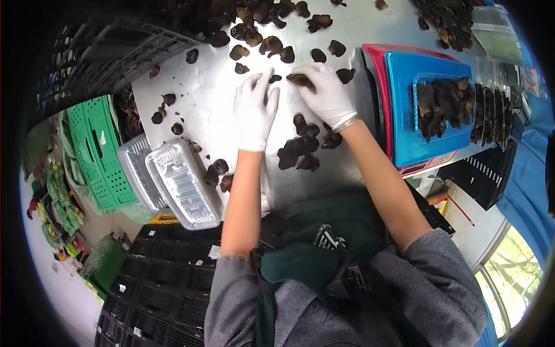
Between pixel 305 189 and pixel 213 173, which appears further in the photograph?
pixel 305 189

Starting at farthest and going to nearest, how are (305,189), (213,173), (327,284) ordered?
(305,189)
(213,173)
(327,284)

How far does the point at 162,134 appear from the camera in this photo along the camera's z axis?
0.349m

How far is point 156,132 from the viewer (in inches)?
13.57

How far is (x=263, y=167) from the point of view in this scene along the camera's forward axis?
415 millimetres

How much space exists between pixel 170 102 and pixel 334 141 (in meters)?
0.381

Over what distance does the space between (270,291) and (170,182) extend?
35.9 cm

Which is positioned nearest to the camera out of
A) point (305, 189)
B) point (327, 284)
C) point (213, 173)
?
point (327, 284)

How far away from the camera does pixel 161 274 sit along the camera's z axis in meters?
0.871

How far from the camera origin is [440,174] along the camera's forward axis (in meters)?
1.300

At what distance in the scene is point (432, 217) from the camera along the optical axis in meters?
0.648

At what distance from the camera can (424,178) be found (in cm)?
141.2

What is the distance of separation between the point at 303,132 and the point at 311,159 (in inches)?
2.64

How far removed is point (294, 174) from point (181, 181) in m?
0.283

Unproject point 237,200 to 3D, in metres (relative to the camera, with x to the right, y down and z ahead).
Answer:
(-0.098, 0.045, 0.317)

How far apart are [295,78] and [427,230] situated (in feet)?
1.161

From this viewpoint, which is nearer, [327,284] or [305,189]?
[327,284]

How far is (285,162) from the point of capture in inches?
15.70

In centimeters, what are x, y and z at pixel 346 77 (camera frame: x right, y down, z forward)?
(11.8, -20.5, 31.6)

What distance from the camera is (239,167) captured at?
32.2cm

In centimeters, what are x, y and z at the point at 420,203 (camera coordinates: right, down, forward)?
(67.0, 14.0, 72.6)

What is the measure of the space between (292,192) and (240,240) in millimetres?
194
